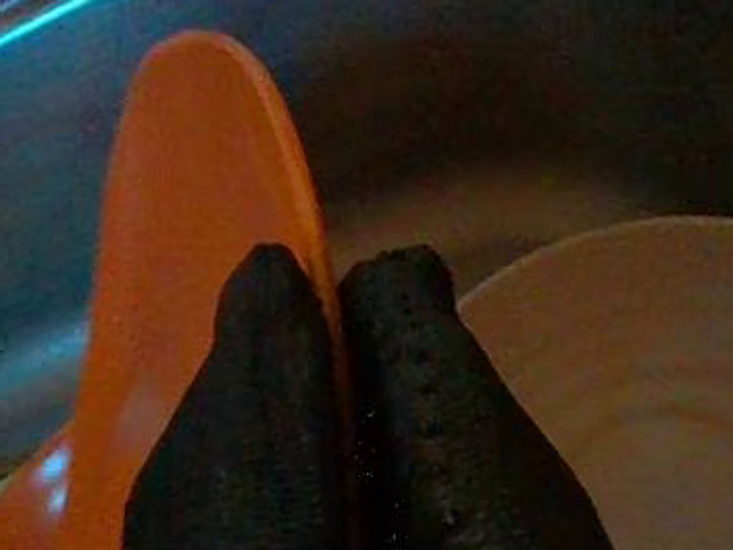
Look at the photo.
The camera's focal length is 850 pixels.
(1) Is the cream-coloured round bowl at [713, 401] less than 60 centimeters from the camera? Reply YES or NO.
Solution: YES.
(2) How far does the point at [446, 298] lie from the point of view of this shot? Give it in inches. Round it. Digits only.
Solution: 3
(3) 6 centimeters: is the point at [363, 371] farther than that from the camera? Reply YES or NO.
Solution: YES.
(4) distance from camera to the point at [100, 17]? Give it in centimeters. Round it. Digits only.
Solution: 33
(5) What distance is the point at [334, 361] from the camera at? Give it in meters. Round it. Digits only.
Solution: 0.08
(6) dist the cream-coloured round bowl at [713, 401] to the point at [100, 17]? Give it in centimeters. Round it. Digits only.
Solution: 27
